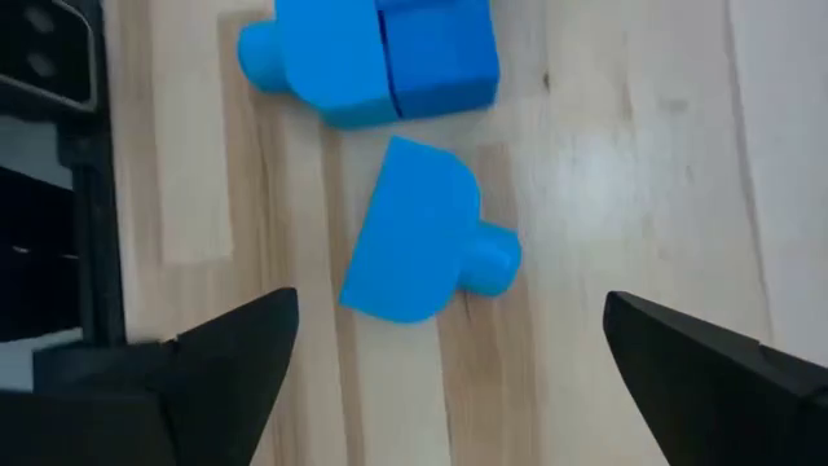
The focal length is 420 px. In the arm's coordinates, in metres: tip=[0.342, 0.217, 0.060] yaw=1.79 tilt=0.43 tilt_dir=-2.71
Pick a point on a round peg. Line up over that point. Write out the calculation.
Round peg: at (421, 246)
Going straight down, the gripper lands at: (455, 295)
Error right in the picture ≈ -0.012 m
Error up in the picture ≈ 0.017 m
Picture right, in the arm's axes = (cos(yaw), sin(yaw)) = (cos(1.79), sin(1.79)) = (-0.217, 0.976)
Picture up, in the arm's axes = (-sin(yaw), cos(yaw)) = (-0.976, -0.217)
Move = error right * picture right + error up * picture up = -0.012 * (-0.217, 0.976) + 0.017 * (-0.976, -0.217) = (-0.014, -0.015) m
Target = tip + move = (0.342, 0.217) + (-0.014, -0.015) = (0.328, 0.202) m
Length of the move = sqrt((-0.014)^2 + (-0.015)^2) = 0.021 m
Lined up to begin with (within 0.02 m)? 0.021 >= 0.02, so no
